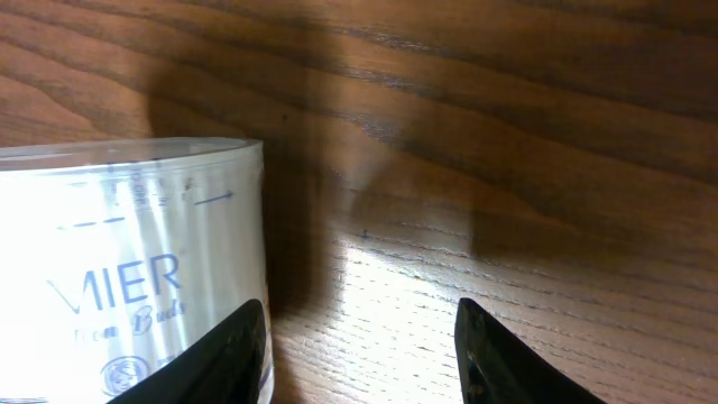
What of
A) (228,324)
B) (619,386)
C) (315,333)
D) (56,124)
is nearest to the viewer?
(228,324)

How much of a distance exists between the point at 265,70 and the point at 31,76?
0.398 ft

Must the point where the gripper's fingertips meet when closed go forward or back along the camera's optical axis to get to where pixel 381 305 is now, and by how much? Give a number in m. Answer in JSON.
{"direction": "forward", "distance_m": 0.031}

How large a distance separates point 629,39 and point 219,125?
0.127m

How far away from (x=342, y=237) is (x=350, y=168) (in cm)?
2.4

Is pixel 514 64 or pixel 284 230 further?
pixel 284 230

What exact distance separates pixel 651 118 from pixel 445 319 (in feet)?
0.262

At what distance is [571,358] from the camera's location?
108mm

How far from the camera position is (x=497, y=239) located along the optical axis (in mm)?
109

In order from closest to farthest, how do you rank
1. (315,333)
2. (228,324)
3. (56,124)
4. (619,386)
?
(228,324)
(619,386)
(315,333)
(56,124)

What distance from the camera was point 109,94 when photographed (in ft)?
0.488

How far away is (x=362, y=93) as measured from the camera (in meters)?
0.114

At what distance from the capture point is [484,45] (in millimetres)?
100

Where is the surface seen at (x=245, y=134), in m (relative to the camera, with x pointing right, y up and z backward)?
(-0.040, 0.024, -0.131)

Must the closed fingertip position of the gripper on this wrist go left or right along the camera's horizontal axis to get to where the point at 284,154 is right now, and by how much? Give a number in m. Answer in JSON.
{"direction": "left", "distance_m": 0.025}

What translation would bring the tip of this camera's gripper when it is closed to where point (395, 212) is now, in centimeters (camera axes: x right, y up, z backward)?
(1.3, 3.1, -2.3)

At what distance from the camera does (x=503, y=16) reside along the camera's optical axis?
0.097 meters

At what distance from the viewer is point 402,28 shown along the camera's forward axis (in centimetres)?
10.6

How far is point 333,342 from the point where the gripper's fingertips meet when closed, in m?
0.046

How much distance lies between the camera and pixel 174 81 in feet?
0.448

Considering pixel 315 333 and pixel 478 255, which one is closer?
pixel 478 255

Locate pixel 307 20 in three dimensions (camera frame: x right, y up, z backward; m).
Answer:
(-0.015, 0.057, -0.115)

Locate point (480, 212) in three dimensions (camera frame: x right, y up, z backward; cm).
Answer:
(3.7, -0.4, -10.9)

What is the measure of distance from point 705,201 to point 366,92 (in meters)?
0.094

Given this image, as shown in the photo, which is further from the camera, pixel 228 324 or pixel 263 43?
pixel 263 43

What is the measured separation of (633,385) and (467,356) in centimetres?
6.1

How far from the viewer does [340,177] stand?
0.400ft
